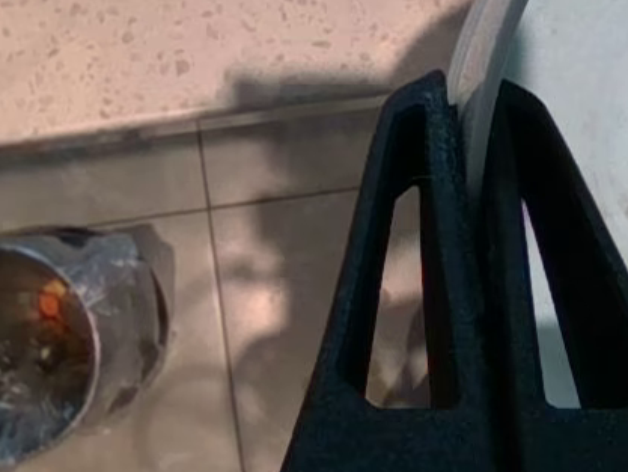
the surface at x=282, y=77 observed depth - 33.8 centimetres.
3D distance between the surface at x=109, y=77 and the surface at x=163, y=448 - 88.1 centimetres.
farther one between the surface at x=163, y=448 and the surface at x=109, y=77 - The surface at x=163, y=448.
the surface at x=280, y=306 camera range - 116.3 centimetres.
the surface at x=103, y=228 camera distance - 115.9 centimetres.
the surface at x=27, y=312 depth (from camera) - 104.2 centimetres.
